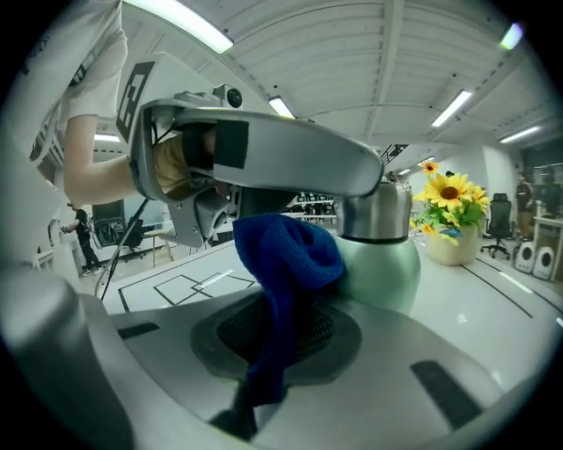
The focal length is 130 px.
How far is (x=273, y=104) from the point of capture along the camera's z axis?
1.584 m

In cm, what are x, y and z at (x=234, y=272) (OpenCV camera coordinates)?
(-9.9, 10.4, 25.4)

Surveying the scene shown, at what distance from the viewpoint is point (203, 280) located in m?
0.220

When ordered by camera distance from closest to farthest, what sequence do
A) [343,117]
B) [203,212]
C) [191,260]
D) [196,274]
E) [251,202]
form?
[203,212], [251,202], [196,274], [191,260], [343,117]

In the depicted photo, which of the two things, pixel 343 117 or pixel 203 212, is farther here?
pixel 343 117

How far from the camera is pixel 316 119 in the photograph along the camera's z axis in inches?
97.44

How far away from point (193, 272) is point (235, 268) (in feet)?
0.311

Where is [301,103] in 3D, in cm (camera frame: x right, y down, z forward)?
(34.2, -220.5, 195.3)

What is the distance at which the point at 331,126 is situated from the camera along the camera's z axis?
2708mm

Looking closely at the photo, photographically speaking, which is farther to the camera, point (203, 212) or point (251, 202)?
point (251, 202)

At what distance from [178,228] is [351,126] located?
3.894m

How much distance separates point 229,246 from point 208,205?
0.383m

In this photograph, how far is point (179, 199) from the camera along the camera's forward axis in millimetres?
88

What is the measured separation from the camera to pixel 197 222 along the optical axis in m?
0.108

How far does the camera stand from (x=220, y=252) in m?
0.390

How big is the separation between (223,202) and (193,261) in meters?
0.299

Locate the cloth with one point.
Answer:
(285, 255)

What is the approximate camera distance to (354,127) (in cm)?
266.2
